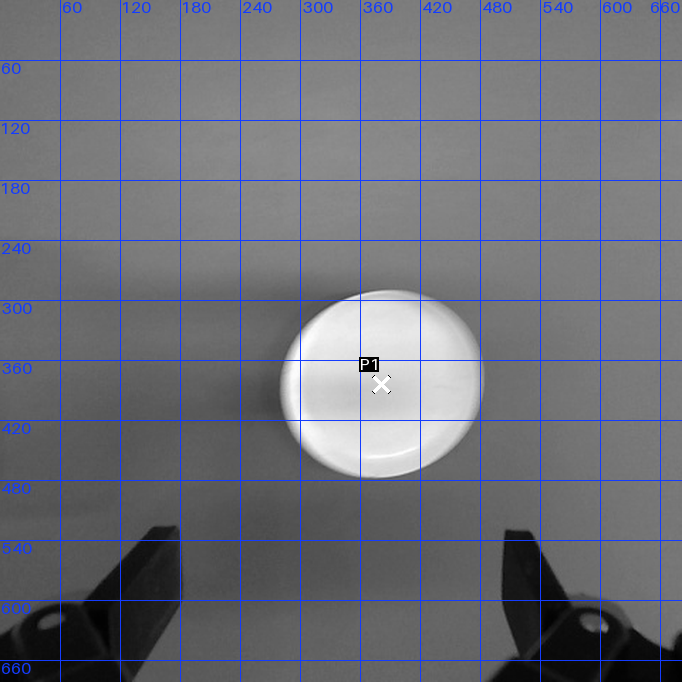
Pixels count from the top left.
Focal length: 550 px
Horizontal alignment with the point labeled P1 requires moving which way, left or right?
right
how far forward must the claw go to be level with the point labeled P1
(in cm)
approx. 37.1 centimeters
